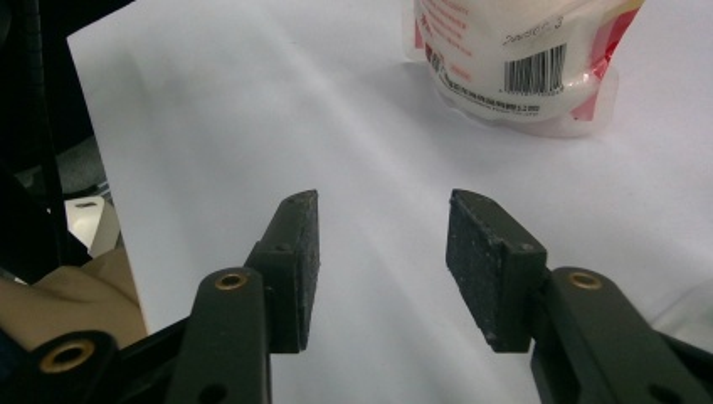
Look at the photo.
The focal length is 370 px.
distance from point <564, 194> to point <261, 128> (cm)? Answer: about 17.5 centimeters
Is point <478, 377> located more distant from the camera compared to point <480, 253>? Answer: yep
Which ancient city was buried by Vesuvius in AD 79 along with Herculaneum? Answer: Pompeii
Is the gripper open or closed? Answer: The gripper is open.
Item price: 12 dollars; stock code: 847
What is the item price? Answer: The item price is 12 dollars.
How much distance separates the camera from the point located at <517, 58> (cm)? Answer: about 14.3 centimeters
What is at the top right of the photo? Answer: A plastic-wrapped package
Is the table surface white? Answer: Yes, it is white.
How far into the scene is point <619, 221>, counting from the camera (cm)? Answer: about 15.6 centimeters
